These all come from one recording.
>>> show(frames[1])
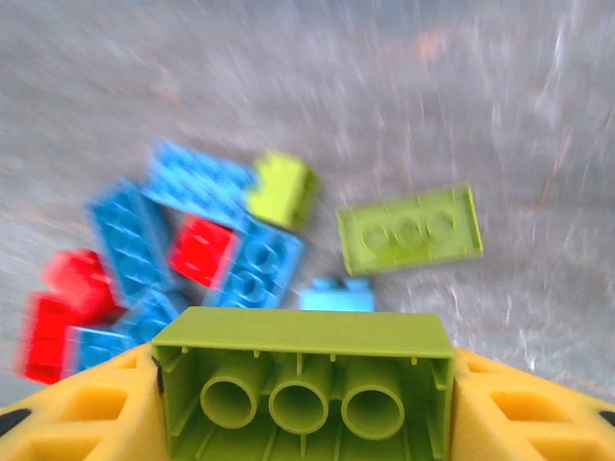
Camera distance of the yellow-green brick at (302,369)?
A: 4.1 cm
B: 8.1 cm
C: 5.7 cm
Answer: B: 8.1 cm
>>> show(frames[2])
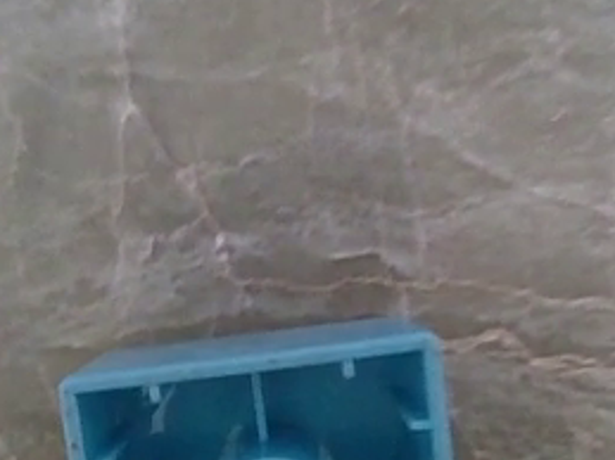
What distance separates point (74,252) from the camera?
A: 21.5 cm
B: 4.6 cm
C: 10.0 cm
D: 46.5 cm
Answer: C: 10.0 cm
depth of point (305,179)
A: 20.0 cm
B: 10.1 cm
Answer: B: 10.1 cm
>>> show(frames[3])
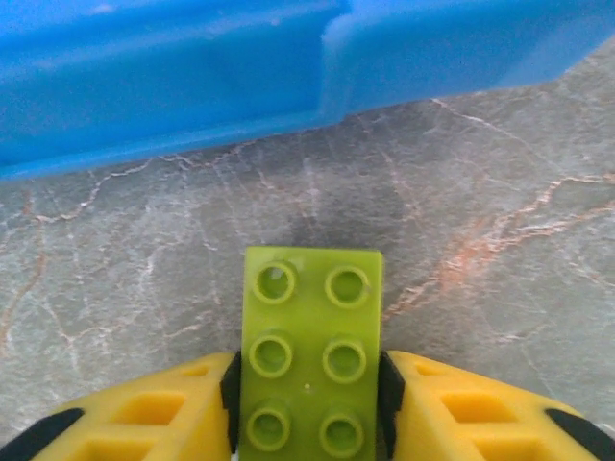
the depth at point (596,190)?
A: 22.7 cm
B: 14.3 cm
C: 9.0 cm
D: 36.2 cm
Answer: C: 9.0 cm
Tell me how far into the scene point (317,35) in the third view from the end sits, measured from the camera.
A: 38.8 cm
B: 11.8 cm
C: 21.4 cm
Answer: C: 21.4 cm
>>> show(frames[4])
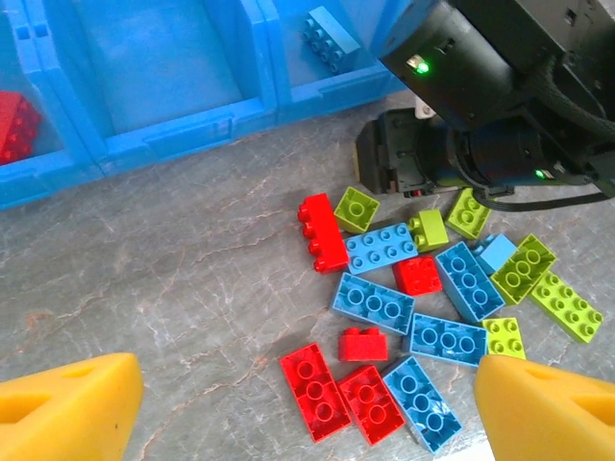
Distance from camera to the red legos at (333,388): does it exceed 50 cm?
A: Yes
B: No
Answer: B: No
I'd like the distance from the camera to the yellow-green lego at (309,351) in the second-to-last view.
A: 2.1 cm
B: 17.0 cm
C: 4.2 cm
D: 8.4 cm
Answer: D: 8.4 cm
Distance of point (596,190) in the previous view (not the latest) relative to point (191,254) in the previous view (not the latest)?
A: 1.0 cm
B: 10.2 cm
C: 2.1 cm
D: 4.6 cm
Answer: B: 10.2 cm
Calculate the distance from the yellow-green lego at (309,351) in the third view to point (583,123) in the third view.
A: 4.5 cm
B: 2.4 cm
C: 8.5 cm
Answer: C: 8.5 cm
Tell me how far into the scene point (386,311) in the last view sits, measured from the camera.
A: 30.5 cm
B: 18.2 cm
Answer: A: 30.5 cm
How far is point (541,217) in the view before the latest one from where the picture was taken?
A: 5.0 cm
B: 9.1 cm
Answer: B: 9.1 cm
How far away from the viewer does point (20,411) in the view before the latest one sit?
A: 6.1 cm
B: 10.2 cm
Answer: B: 10.2 cm
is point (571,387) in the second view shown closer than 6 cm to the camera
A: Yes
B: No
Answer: B: No
